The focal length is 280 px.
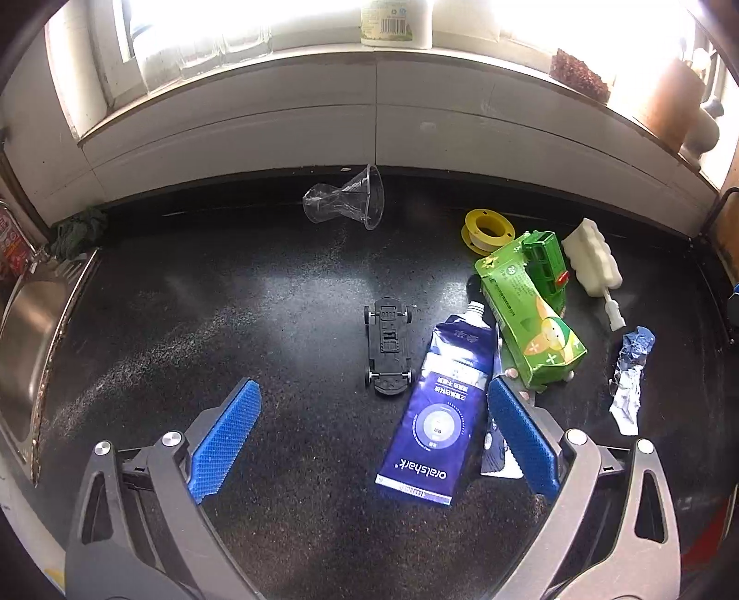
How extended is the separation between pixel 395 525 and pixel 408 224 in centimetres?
28.1

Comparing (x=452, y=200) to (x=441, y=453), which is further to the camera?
(x=452, y=200)

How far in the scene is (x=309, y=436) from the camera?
0.181 metres

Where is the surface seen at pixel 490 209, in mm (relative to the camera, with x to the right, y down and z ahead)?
(134, -100, 286)

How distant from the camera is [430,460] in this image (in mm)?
165

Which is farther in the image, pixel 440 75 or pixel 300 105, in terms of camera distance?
pixel 300 105

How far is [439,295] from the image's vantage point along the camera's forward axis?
0.248m

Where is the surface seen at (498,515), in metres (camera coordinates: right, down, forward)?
(0.091, 0.156, 0.144)

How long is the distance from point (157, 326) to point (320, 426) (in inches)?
7.72

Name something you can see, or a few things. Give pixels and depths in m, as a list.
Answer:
- blue tube (439, 406): 0.183 m
- bench (277, 323): 0.232 m

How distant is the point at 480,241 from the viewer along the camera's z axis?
0.263m

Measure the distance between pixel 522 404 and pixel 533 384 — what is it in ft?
0.388

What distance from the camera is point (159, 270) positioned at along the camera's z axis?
0.269 m

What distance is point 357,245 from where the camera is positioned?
0.280 metres

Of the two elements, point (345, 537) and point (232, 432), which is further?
point (345, 537)

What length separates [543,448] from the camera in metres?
0.063

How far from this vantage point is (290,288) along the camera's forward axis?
0.252 metres

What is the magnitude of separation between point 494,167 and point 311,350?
0.908ft
